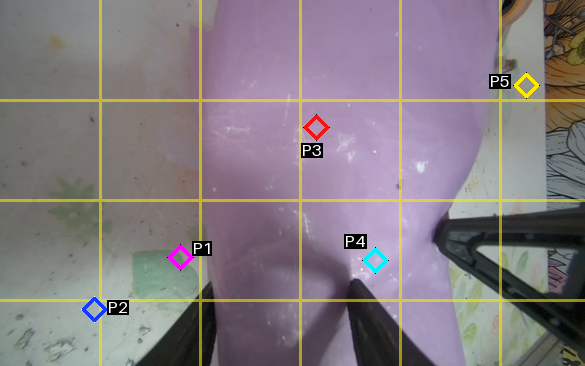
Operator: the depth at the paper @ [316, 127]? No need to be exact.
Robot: Depth: 0.07 m.
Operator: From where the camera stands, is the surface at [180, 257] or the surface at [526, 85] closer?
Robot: The closer one is the surface at [180, 257].
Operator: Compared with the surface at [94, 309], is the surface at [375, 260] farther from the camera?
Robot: no
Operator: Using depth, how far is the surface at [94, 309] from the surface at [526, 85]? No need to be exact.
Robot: That's roughly 0.59 m.
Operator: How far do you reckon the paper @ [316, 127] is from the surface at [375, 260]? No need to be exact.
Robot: roughly 0.06 m
